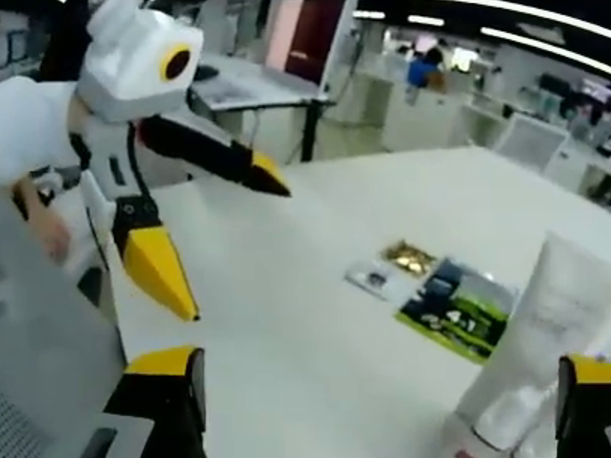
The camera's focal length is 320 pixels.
### How much farther away does the point at x=604, y=59 sit than the point at x=521, y=116?
[A] 5.8ft
[B] 3.5ft
[C] 2.1ft
[B] 3.5ft

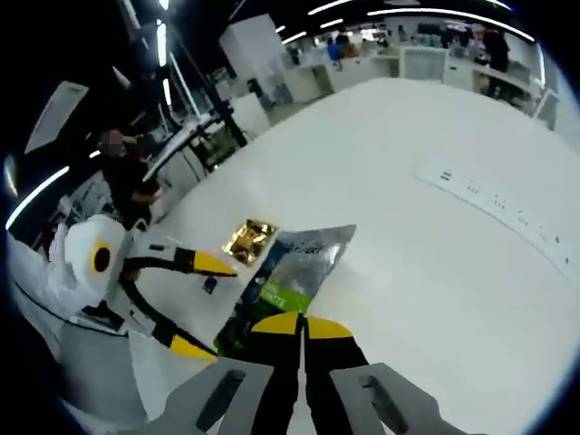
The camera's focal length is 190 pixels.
### How much farther away does the point at x=275, y=74 sit than the point at x=224, y=254?
[A] 8.7ft
[B] 2.3ft
[C] 4.5ft
[A] 8.7ft

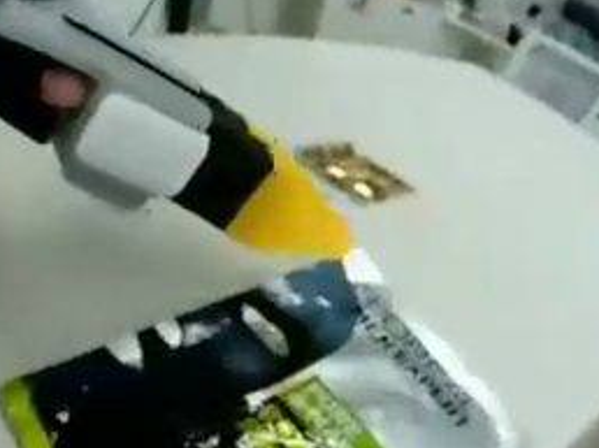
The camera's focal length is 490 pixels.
### How much farther away does the point at x=595, y=254 sit than the point at x=333, y=353?
[A] 1.2ft
[B] 0.6ft
[B] 0.6ft

